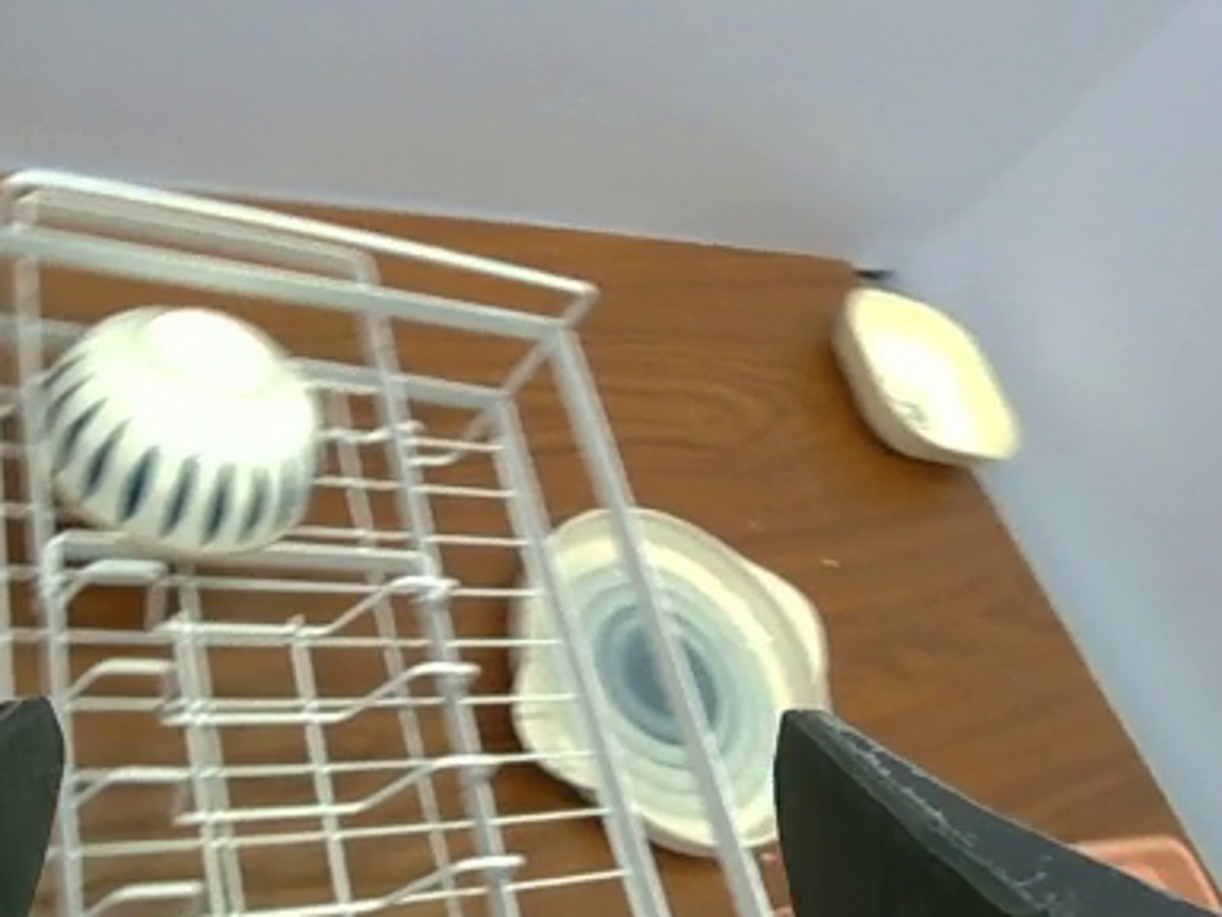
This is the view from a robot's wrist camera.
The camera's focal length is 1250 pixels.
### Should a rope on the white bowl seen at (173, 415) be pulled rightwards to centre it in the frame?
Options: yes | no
yes

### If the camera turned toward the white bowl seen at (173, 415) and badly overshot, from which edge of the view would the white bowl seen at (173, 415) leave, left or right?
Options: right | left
right

